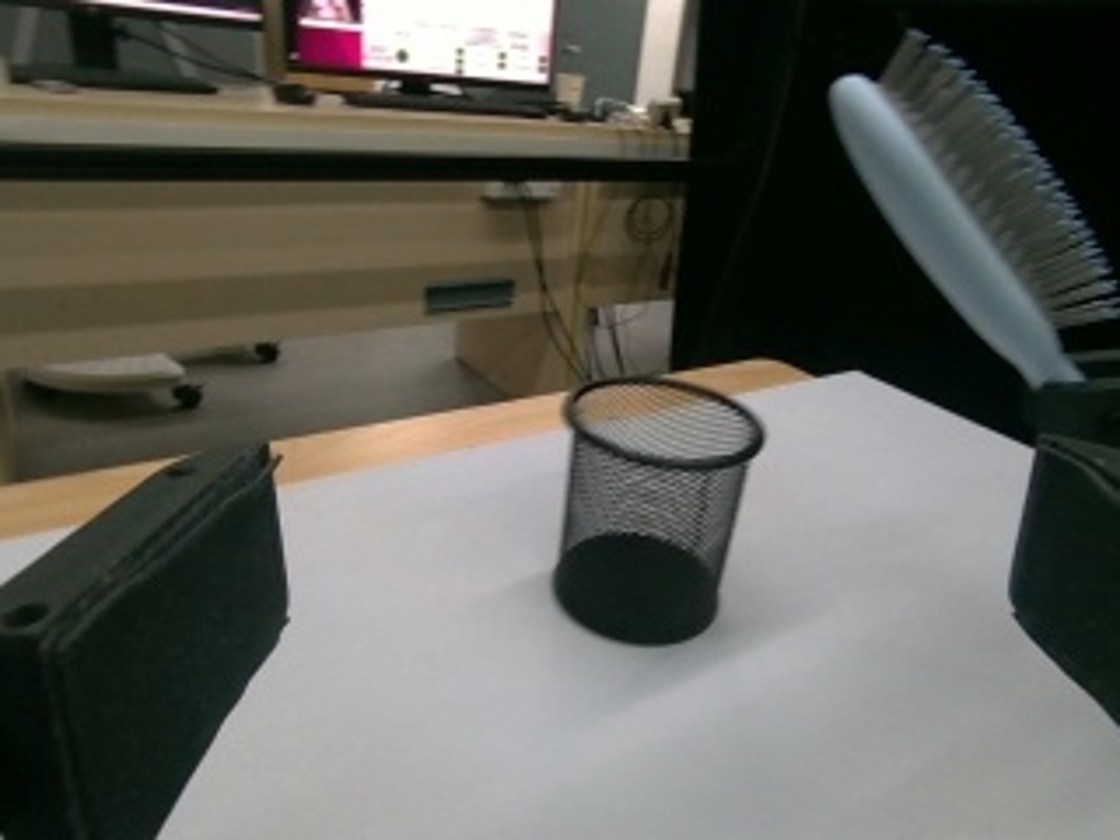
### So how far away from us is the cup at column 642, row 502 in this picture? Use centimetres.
Roughly 31.4 centimetres.

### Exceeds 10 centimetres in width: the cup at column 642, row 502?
No

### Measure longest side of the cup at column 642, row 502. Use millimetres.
126 millimetres, roughly.

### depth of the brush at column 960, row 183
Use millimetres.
The camera is 236 millimetres from the brush at column 960, row 183.

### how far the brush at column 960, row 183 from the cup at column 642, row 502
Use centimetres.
roughly 16.2 centimetres

